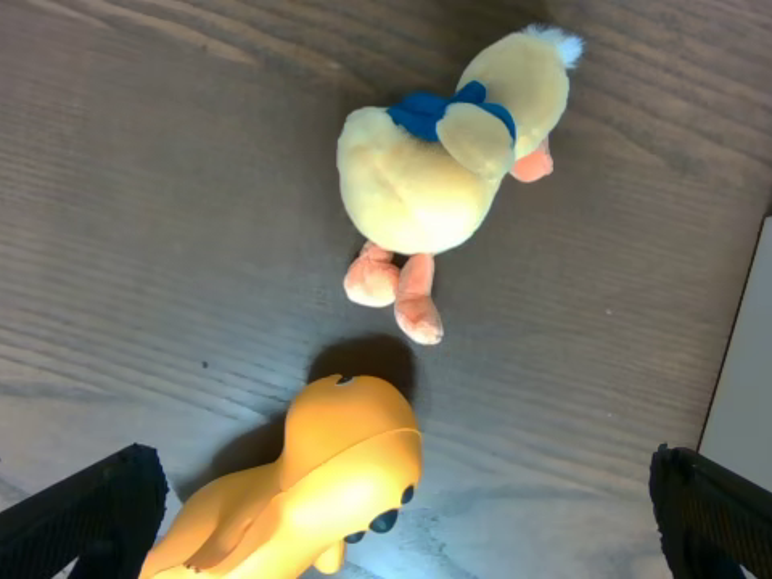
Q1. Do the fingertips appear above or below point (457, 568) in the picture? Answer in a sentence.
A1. The fingertips appear above point (457, 568) in the picture.

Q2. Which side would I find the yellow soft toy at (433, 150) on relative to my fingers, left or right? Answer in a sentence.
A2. The answer is right.

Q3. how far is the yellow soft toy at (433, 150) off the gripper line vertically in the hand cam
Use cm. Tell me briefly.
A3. Estimate: 3.1 cm up.

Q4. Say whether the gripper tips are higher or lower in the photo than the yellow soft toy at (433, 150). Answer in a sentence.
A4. The gripper tips are lower in the photo.

